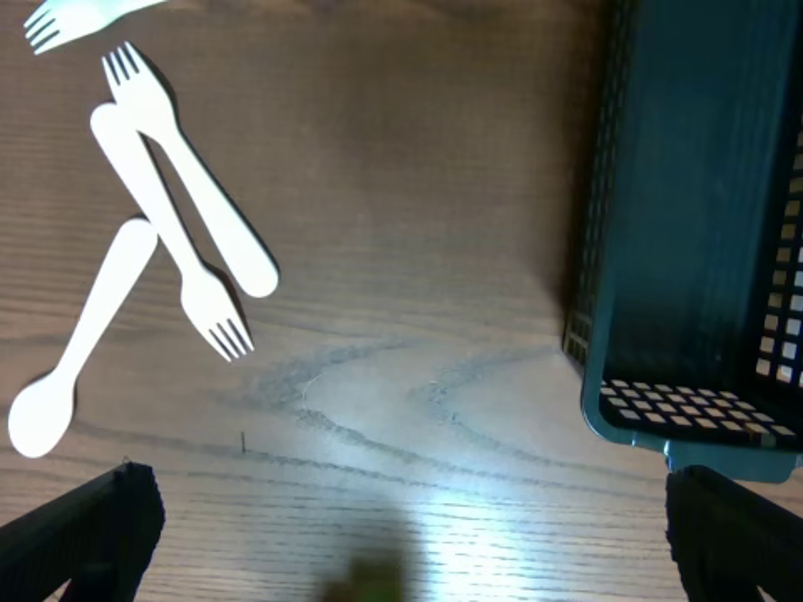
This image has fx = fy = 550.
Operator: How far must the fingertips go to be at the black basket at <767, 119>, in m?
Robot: About 0.318 meters from the black basket at <767, 119>.
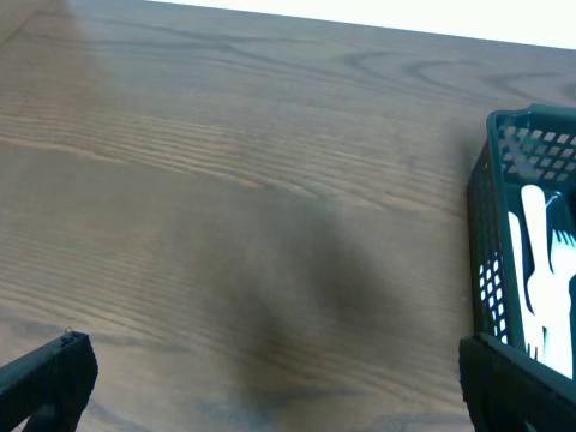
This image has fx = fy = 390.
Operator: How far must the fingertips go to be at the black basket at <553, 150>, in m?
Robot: About 0.406 meters from the black basket at <553, 150>.
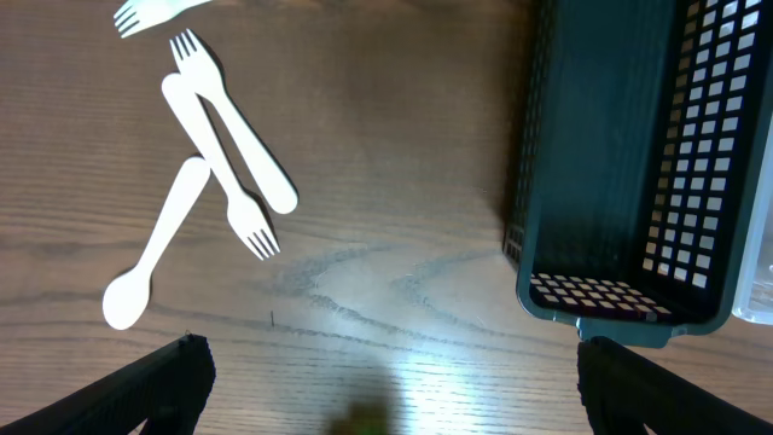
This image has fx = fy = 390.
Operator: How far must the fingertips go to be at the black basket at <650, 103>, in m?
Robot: About 0.314 meters from the black basket at <650, 103>.
